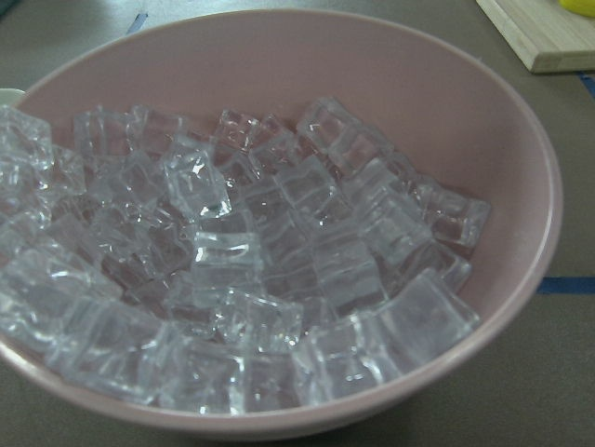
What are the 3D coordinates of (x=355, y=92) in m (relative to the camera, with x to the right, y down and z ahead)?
(0.030, -0.070, 0.227)

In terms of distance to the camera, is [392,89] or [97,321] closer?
[97,321]

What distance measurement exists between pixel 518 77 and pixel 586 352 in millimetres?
239

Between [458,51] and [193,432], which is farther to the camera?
[458,51]

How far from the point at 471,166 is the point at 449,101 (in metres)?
0.031

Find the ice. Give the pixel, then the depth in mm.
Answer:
[232,270], 161 mm

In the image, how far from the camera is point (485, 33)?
39.9 centimetres

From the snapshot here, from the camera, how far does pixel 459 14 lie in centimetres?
42.7

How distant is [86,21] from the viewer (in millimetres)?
442

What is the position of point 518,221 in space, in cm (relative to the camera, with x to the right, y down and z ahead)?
(7.7, -0.2, 15.2)

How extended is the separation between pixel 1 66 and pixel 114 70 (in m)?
0.269

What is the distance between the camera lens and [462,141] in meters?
0.191

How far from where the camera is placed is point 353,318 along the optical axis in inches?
4.64

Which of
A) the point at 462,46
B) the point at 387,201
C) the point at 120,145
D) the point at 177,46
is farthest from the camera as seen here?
the point at 462,46

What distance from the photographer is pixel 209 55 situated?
222 mm

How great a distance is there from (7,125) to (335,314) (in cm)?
13.3

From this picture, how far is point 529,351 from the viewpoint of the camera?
0.199m
